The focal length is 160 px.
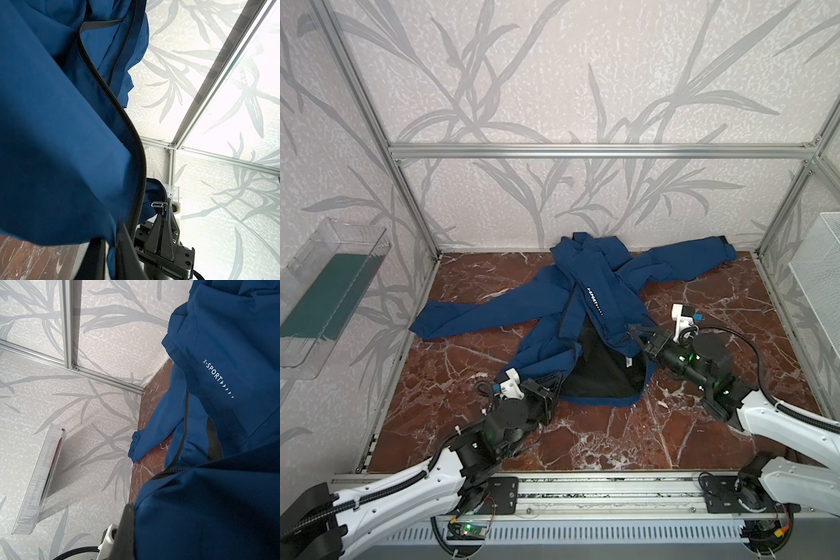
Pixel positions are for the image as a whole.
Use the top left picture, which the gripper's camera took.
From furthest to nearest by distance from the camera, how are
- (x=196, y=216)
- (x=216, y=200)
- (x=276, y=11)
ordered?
(x=216, y=200)
(x=196, y=216)
(x=276, y=11)

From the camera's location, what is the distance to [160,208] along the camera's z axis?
26.6cm

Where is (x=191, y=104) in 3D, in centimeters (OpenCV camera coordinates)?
(21.7, -14.8, 75.9)

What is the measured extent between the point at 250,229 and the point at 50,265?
89.1 cm

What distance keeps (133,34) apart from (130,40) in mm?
11

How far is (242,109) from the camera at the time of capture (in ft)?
2.446

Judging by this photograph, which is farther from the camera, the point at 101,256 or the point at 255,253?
the point at 255,253

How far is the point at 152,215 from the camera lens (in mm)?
297

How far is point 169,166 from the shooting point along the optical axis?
3.046 ft

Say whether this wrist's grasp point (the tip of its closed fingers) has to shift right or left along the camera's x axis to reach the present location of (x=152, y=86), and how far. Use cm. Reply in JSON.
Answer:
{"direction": "right", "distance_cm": 6.4}

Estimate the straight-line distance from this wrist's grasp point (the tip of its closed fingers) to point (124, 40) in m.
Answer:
0.299

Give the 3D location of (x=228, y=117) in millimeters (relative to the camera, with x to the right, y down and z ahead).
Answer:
(383, -95, 788)

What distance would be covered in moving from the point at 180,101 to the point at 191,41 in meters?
0.241

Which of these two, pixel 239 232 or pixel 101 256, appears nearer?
pixel 101 256

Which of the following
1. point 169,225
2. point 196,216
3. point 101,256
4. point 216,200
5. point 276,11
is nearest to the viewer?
point 101,256

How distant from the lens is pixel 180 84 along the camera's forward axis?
68.6 centimetres

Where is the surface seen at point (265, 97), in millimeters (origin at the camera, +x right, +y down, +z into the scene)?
(455, -151, 687)

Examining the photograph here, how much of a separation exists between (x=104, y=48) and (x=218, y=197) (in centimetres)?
90.2

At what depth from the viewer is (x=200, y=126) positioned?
85.7cm

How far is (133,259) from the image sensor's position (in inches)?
2.70

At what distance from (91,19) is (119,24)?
0.089m

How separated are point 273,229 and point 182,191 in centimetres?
42.5

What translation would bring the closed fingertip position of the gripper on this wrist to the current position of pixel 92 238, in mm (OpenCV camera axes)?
(-6, -3, -14)

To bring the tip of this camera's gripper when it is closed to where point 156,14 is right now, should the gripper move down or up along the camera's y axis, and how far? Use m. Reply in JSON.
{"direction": "up", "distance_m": 0.413}

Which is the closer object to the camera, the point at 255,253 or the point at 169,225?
the point at 169,225

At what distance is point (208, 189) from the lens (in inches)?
36.34

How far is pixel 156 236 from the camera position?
264 mm
